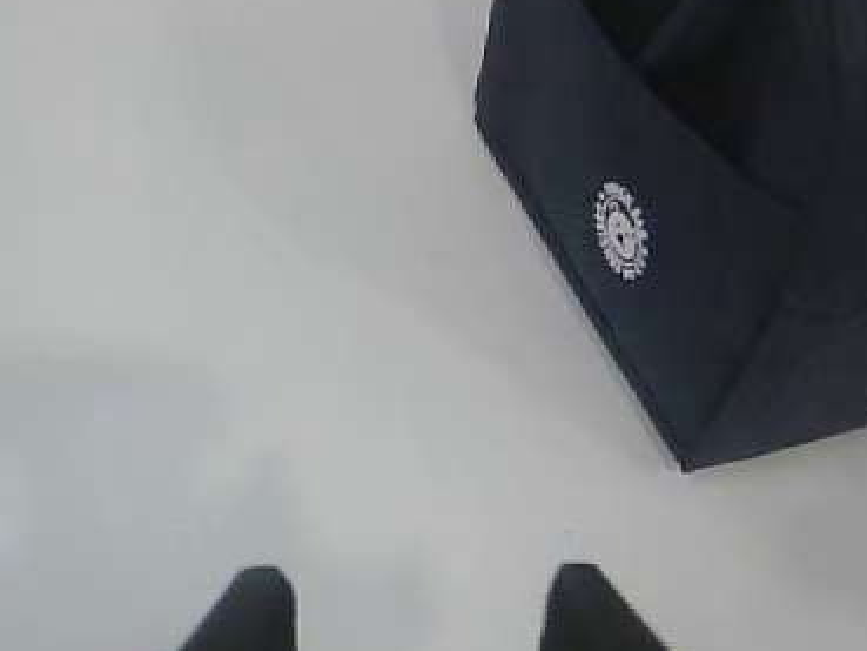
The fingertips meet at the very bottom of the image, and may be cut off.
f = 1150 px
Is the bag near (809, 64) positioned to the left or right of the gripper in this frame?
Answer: Right.
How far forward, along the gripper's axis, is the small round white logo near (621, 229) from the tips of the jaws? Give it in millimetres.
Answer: Approximately 287 millimetres.
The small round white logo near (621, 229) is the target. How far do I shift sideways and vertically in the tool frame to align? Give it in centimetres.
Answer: Right: 7.4 centimetres / down: 3.3 centimetres.
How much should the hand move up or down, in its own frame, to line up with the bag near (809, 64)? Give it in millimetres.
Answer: Up: 32 millimetres.
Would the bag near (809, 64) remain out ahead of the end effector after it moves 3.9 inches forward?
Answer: Yes.
